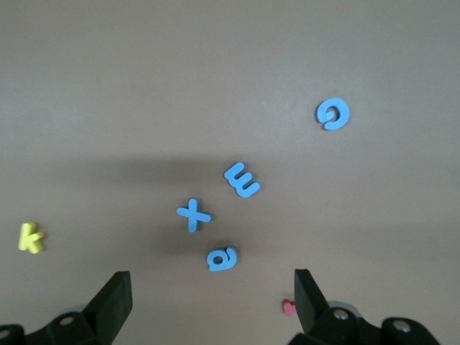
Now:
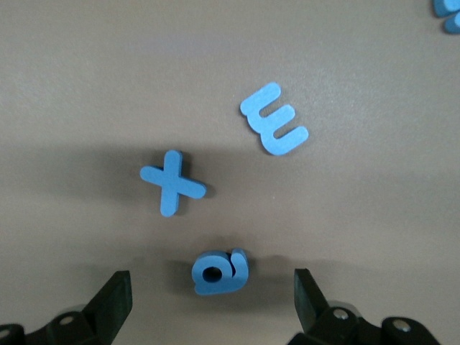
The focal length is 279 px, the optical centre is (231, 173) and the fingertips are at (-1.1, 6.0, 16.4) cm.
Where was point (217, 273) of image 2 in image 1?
[220, 259]
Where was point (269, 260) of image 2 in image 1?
[247, 250]
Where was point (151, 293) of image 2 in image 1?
[185, 270]
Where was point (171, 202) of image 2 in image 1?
[193, 224]
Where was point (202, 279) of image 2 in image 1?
[212, 263]
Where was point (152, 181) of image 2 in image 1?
[183, 215]
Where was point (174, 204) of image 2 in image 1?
[195, 225]
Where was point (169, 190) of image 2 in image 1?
[192, 218]
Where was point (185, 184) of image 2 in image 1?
[200, 215]
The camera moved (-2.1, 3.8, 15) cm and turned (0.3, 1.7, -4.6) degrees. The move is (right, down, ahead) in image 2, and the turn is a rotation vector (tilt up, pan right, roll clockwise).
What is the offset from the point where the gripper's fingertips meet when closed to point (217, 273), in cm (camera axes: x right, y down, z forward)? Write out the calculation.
Same point in image 1: (220, 259)
Lens distortion: small
Corrected for the turn = (220, 259) rotated by (-0.3, -1.7, 4.6) degrees = (205, 259)
Disparity in y = 259 - 273 = -14 px
Pixels from centre = 259 - 173 = 86 px
Depth = (focal length * move down - pixels from centre * move ahead) / disparity = (279 * 3.8 - 86 * 15) / (-14) = (1060.2 - 1290) / (-14) = -229.8 / (-14) = 16.4 cm
Right of the camera = (x - centre x) * depth / focal length = (217 - 231) * 16.4 / 279 = -0.8 cm
Down from the camera = (y - centre y) * depth / focal length = (273 - 173) * 16.4 / 279 = 5.9 cm
Offset = (right, down, depth) - fingertips = (-0.8, 5.9, 16.4) - (-1.1, 6.0, 16.4) = (0.3, -0.1, 0.0) cm
Between the fingers? yes
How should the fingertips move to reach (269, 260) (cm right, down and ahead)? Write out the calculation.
Same point in image 1: (247, 250)
Lens distortion: small
Corrected for the turn = (247, 250) rotated by (-0.3, -1.7, 4.6) degrees = (232, 252)
Disparity in x = 232 - 269 = -37 px
Pixels from centre = 232 - 231 = 1 px
Depth = (focal length * move right - pixels from centre * move ahead) / disparity = (279 * (-2.1) - 1 * 15) / (-37) = (-585.9 - 15) / (-37) = -600.9 / (-37) = 16.2 cm
Right of the camera = (x - centre x) * depth / focal length = (269 - 231) * 16.2 / 279 = 2.2 cm
Down from the camera = (y - centre y) * depth / focal length = (260 - 173) * 16.2 / 279 = 5.1 cm
Offset = (right, down, depth) - fingertips = (2.2, 5.1, 16.2) - (-1.1, 6.0, 16.4) = (3.3, -0.9, -0.2) cm
Between the fingers? maybe
